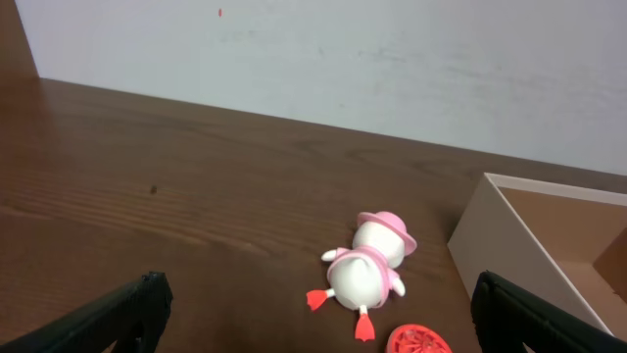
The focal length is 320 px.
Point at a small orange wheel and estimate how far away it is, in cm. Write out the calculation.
Position in the image: (414, 338)
Endpoints: (389, 338), (442, 338)
Apparent size = 442 - 389 = 53 px
True size ≈ 4.2 cm
Distance = focal length * true size / apparent size = 320 * 4.2 / 53 = 25.4 cm
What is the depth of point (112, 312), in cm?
7.4
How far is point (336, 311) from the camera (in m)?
0.280
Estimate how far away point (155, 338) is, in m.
0.091
